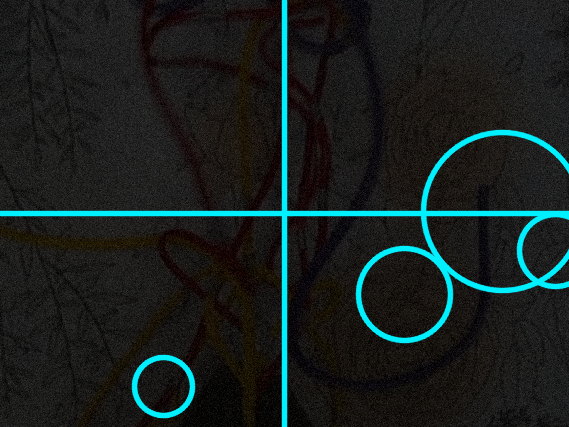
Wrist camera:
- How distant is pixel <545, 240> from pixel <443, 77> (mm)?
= 38
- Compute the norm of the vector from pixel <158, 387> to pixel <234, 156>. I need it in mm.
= 48
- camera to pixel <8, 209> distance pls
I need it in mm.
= 139
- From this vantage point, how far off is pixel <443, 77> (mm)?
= 145
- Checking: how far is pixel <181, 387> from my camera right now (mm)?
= 147
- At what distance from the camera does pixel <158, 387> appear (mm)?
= 146
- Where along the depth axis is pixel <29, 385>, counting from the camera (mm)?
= 143
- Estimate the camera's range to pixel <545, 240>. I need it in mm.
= 152
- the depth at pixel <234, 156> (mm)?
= 142
